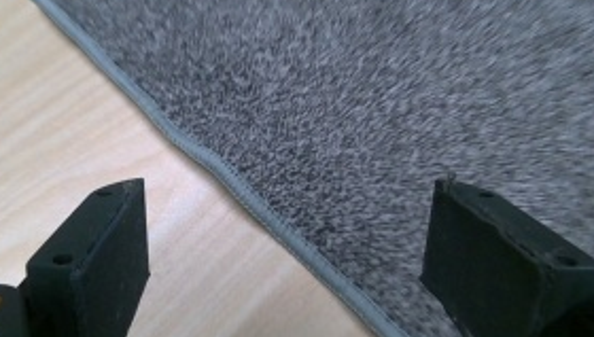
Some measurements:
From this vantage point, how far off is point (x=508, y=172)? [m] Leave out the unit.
0.174
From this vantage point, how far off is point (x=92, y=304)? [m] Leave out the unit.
0.068
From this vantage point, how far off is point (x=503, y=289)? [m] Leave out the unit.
0.079
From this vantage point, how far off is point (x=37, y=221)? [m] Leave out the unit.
0.145
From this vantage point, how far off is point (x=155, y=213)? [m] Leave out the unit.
0.151
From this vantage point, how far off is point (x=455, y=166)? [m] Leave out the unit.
0.173
